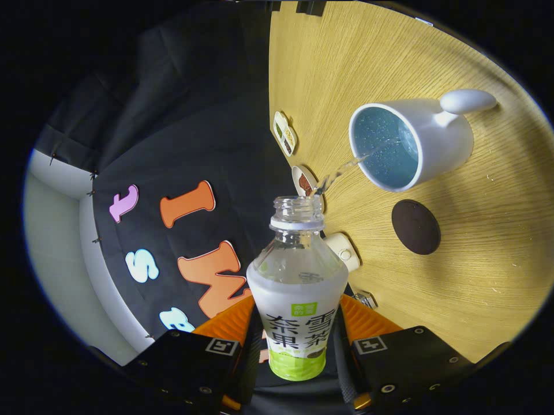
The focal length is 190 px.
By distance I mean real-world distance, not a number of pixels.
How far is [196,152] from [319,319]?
1.017 metres

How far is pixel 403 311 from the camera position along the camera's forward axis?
0.324m

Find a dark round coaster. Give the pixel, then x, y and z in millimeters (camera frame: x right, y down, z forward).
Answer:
(416, 226), at (207, 32, 227)

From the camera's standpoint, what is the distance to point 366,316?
0.089 m

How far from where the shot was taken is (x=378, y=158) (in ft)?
0.545

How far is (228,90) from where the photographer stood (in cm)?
92.7

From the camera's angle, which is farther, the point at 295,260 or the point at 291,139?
the point at 291,139

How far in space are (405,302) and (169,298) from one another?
1.005 metres

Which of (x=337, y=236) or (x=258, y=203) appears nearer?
(x=337, y=236)

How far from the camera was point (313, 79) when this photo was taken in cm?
31.3

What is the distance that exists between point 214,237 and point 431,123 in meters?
0.834

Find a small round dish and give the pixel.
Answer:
[304, 181]

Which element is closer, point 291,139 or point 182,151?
point 291,139

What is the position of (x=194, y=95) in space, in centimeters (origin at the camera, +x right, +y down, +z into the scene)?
(-53.7, -79.3, 89.5)

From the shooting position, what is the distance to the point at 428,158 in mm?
88

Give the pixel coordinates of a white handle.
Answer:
(465, 101)

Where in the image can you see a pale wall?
(53, 242)

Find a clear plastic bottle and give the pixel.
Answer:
(297, 288)

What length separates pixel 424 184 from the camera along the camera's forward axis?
19.1 centimetres

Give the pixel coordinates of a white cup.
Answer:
(414,142)

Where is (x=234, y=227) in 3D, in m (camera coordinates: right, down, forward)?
(-0.187, 0.097, 0.799)

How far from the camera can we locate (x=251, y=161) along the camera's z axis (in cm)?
86.6

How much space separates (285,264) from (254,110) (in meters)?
1.080
